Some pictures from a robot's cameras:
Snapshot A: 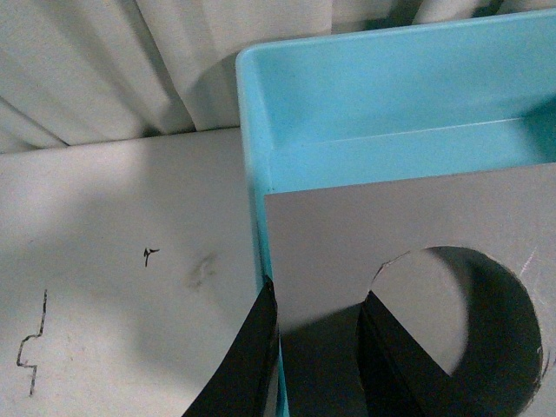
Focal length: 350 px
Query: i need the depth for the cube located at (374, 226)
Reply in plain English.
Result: Maybe 9.4 cm.
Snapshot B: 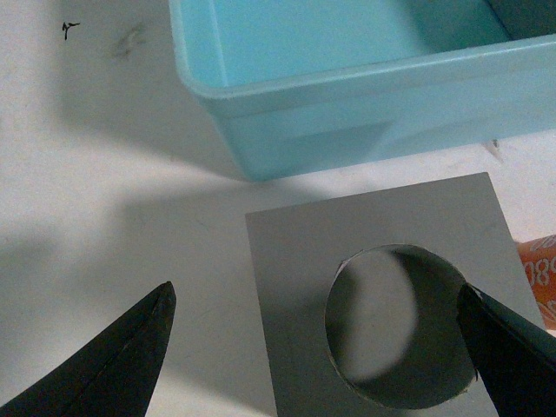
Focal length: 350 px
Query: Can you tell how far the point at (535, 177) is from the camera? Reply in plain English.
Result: Estimated at 20.6 cm.
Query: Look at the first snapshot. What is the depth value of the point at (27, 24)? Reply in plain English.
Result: 19.1 cm, roughly.
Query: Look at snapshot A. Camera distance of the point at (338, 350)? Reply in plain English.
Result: That's 8.7 cm.
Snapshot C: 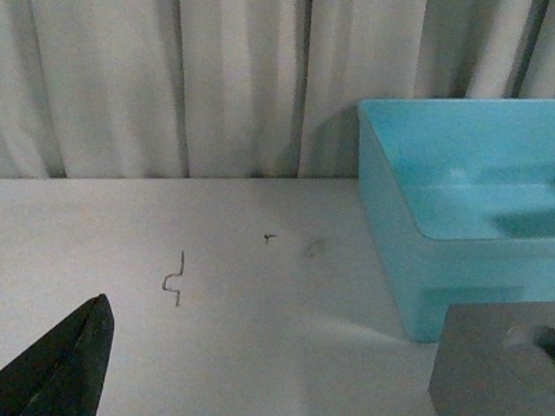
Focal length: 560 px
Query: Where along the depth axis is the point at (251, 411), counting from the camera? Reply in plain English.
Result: It's 37.3 cm away.
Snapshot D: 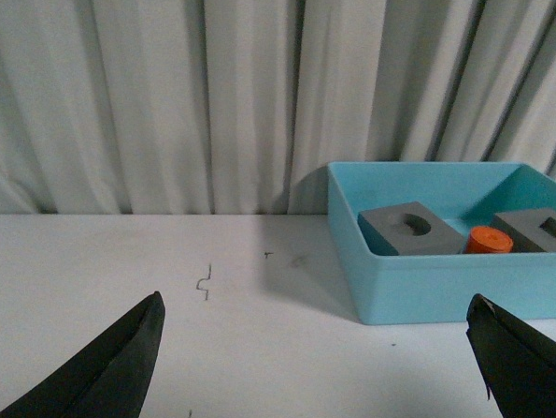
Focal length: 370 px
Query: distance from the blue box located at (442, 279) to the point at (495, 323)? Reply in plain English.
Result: Roughly 31.7 cm.
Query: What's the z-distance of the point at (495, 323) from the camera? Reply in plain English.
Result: Around 8.8 cm.
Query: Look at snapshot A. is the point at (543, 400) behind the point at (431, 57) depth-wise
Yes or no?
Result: no
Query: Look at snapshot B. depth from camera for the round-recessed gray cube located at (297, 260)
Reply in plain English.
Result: That's 11.3 cm.
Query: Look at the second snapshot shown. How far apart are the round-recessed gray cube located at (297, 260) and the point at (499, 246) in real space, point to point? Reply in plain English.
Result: I'd say 6.8 cm.
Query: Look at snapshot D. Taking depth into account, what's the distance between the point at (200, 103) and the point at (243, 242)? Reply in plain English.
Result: Roughly 20.5 cm.
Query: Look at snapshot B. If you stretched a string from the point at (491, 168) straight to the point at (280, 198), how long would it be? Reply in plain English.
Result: 12.9 cm or so.
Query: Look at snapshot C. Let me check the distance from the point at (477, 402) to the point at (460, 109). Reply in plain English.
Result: approx 33.8 cm
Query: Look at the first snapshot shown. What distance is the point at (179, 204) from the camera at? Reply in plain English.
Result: I'd say 28.9 cm.
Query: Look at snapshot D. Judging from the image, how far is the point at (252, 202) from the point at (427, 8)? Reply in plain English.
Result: I'd say 36.0 cm.
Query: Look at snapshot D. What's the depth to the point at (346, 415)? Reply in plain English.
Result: It's 32.8 cm away.
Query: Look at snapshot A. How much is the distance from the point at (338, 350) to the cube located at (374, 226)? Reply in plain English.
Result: About 3.4 cm, straight-line.
